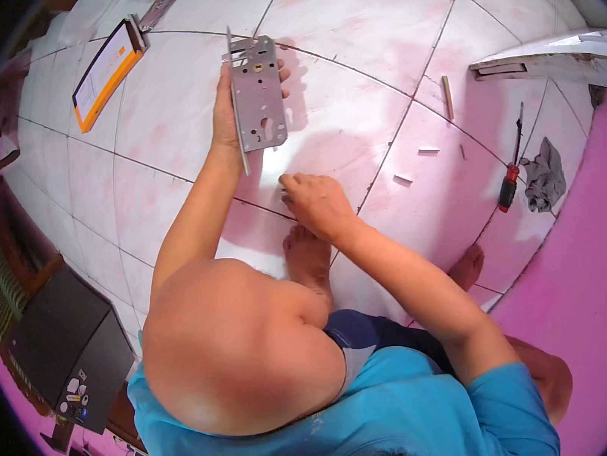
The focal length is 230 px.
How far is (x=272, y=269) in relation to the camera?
51.9cm

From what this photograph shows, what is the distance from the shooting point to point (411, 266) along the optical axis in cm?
29.3

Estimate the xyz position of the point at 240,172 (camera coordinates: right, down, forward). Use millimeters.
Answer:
(-96, -84, 340)

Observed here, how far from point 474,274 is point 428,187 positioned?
276mm

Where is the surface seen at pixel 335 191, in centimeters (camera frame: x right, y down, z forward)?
(4.9, -5.7, 36.0)

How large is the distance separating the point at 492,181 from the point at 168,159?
0.69 metres

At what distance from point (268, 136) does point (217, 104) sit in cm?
8.9

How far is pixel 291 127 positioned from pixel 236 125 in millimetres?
112

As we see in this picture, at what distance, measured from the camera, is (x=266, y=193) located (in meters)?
0.44

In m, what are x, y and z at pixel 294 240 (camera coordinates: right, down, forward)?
(-0.018, 0.024, 0.463)

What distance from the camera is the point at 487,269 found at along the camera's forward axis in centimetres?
46.5

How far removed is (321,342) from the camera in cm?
17.7

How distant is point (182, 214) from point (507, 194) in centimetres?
61.1

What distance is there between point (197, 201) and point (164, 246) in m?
0.09

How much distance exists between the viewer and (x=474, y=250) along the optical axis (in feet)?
1.46

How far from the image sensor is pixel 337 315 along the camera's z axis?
0.38 m

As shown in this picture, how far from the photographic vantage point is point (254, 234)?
0.49m

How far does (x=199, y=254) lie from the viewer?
302mm
